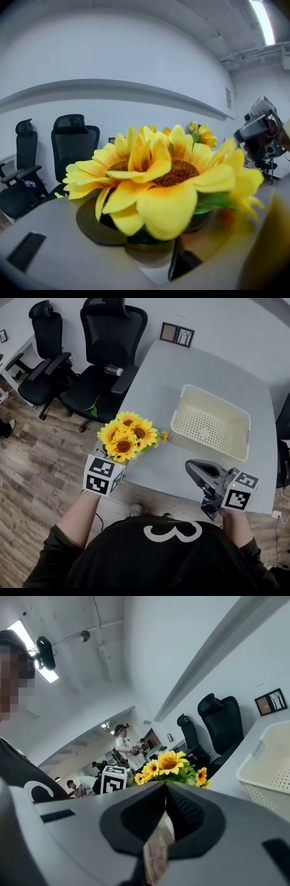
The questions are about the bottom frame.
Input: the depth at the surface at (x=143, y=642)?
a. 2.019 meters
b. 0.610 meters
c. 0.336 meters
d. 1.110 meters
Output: d
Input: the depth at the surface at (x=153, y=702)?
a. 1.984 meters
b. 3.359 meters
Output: a
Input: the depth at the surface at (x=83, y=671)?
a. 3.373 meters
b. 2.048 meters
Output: b
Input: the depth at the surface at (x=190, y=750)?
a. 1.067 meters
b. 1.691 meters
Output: a
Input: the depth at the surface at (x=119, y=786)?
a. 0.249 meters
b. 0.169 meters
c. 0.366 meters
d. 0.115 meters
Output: a
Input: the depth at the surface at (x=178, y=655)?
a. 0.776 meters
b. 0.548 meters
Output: a
